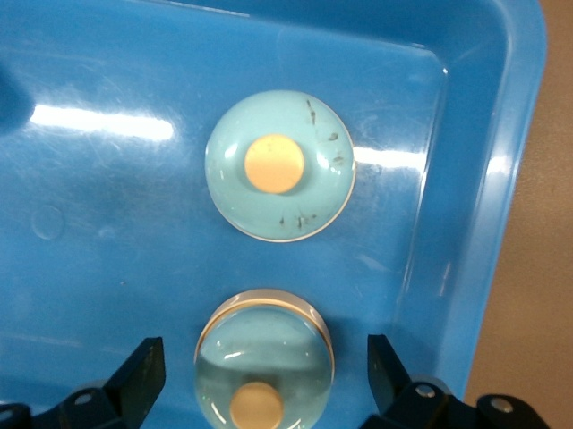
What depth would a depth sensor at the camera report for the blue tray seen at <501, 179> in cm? About 12.8 centimetres.
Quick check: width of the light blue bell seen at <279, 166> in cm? About 5.6 centimetres.
